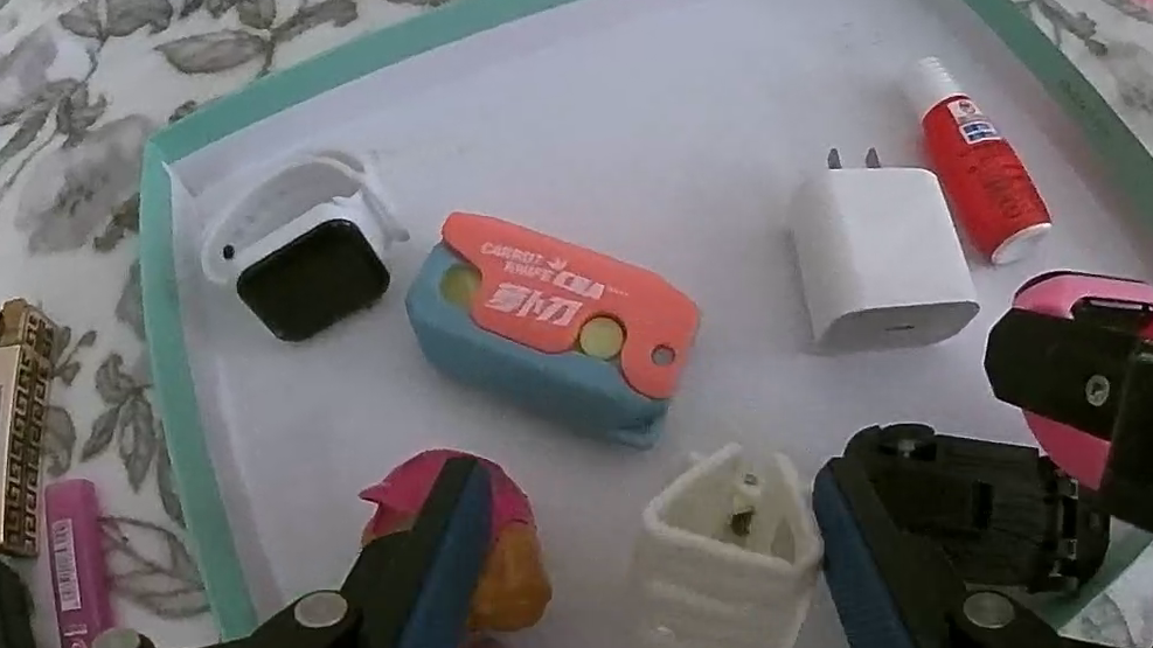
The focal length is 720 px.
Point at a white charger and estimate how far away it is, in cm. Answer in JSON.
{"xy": [883, 263], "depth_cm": 17.0}
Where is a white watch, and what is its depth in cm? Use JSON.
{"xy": [299, 245], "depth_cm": 16.1}
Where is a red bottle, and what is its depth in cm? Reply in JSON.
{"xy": [983, 181], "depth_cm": 19.7}
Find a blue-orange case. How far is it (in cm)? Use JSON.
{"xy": [550, 333], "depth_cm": 16.5}
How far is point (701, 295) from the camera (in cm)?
19.4
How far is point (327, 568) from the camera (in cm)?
15.6
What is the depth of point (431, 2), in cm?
25.0
